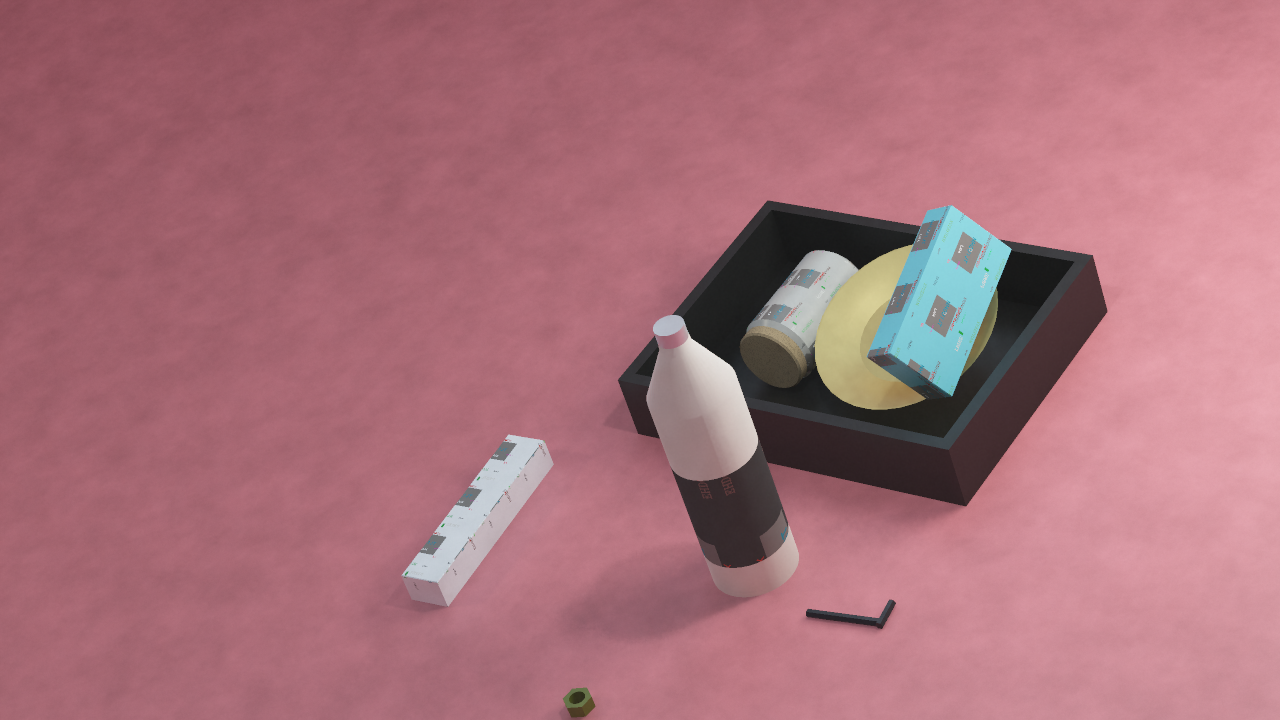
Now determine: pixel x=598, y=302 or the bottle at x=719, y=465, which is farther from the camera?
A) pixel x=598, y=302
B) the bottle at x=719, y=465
A
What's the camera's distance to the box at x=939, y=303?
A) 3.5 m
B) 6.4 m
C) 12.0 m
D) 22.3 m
A
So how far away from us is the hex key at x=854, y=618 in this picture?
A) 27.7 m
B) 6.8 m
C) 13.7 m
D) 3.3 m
D
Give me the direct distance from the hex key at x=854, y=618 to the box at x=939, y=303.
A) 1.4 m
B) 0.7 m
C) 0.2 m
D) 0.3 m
D
